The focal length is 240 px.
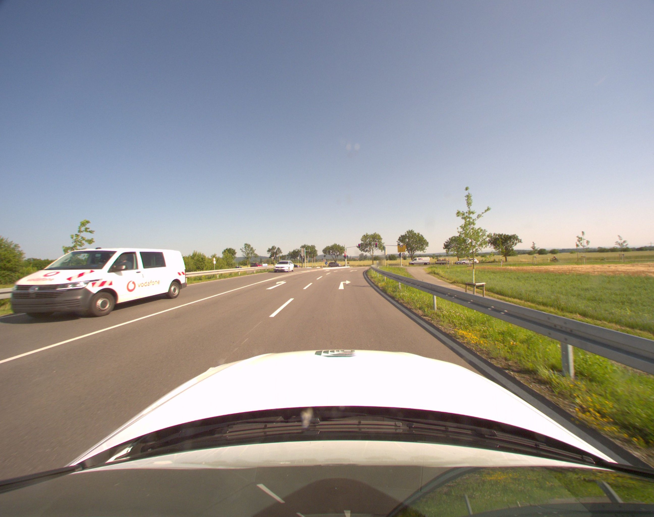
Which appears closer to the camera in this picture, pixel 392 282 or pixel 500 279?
pixel 392 282

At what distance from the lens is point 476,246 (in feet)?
35.7

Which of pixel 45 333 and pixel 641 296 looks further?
pixel 641 296

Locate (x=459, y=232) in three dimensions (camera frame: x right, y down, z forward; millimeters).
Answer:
(5763, -1092, 11037)

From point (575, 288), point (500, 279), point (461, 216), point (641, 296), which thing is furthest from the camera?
point (500, 279)

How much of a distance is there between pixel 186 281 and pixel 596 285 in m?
29.6

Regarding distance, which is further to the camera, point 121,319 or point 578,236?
point 578,236

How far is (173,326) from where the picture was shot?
567 centimetres

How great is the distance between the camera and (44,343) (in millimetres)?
4617

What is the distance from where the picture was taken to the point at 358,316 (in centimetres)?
632

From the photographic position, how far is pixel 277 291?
1170cm

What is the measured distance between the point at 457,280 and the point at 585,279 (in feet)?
38.3

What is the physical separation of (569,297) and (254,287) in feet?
65.3

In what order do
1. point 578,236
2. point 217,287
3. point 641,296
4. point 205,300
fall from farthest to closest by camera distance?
1. point 578,236
2. point 641,296
3. point 217,287
4. point 205,300

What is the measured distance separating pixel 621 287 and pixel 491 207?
55.5ft

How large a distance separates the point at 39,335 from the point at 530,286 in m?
29.2

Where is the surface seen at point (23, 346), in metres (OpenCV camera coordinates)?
(-5.64, 1.61, 4.48)

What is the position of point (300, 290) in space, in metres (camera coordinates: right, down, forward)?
(-1.47, 1.59, 11.70)

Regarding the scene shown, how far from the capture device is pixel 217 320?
6087mm

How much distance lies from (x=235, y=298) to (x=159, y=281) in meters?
2.68

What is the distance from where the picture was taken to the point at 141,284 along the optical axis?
807cm

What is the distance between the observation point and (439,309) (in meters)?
6.64

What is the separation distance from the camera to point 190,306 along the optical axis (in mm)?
8051
